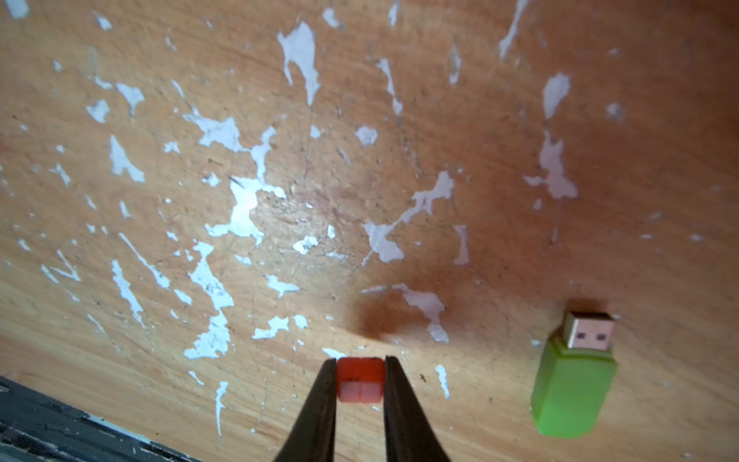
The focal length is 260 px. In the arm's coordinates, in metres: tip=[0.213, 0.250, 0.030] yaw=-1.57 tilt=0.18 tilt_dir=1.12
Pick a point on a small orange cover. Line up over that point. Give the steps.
Small orange cover: at (360, 379)
Spot straight below the gripper: (363, 373)
Offset right in the picture ≈ -0.001 m
Offset up in the picture ≈ 0.003 m
Picture right, in the arm's axes = (cos(yaw), sin(yaw)) = (cos(-1.57), sin(-1.57)) = (0.001, -1.000)
Picture up, in the arm's axes = (-sin(yaw), cos(yaw)) = (1.000, 0.001)
Move = offset right × picture right + offset up × picture up = -0.001 × (0.001, -1.000) + 0.003 × (1.000, 0.001) = (0.003, 0.001) m
New position = tip + move = (0.213, 0.250) + (0.003, 0.001) = (0.216, 0.251) m
Length of the move = √(0.003² + 0.001²) = 0.003 m
Lined up to begin with (within 0.02 m)? 0.003 < 0.02, so yes
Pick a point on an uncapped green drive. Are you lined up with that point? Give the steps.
Uncapped green drive: at (572, 384)
Spot straight below the gripper: (363, 373)
Offset right in the picture ≈ 0.075 m
Offset up in the picture ≈ -0.001 m
Picture right, in the arm's axes = (cos(yaw), sin(yaw)) = (cos(-1.57), sin(-1.57)) = (0.001, -1.000)
Picture up, in the arm's axes = (-sin(yaw), cos(yaw)) = (1.000, 0.001)
Move = offset right × picture right + offset up × picture up = 0.075 × (0.001, -1.000) + (-0.001) × (1.000, 0.001) = (-0.001, -0.075) m
New position = tip + move = (0.213, 0.250) + (-0.001, -0.075) = (0.212, 0.175) m
Length of the move = √((-0.001)² + (-0.075)²) = 0.075 m
Lined up (within 0.02 m)? 0.075 ≥ 0.02, so no
